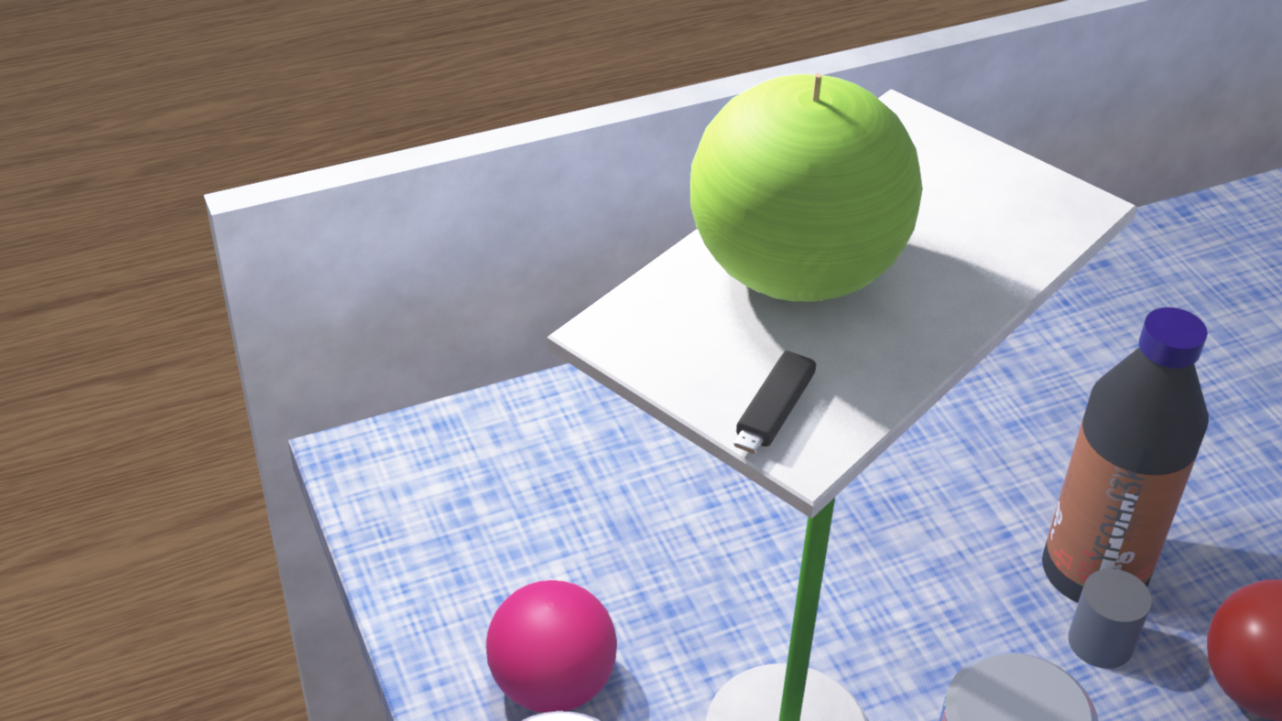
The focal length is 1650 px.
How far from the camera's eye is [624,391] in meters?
0.58

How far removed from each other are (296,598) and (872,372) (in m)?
0.73

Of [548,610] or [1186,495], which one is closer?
[548,610]

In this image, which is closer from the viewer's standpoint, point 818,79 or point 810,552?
point 818,79

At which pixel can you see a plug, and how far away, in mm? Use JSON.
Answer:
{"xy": [774, 402], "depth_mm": 562}

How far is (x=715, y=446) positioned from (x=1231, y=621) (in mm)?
405

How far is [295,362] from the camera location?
106.0 cm

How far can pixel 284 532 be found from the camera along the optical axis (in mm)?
1159

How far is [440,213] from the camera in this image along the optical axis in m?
1.03

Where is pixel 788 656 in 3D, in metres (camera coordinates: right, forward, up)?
(0.071, 0.793, -0.142)

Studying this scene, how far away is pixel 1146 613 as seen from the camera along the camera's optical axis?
0.86 meters

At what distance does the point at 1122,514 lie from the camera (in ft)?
2.81

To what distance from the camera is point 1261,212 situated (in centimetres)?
116.8

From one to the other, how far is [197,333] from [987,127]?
118.8 cm

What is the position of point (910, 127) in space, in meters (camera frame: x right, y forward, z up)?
(0.113, 0.693, 0.098)

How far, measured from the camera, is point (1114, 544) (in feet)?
2.86

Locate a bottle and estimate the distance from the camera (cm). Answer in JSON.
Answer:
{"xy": [1131, 457], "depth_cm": 82.9}

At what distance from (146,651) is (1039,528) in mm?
1072

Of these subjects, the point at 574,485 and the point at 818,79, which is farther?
the point at 574,485
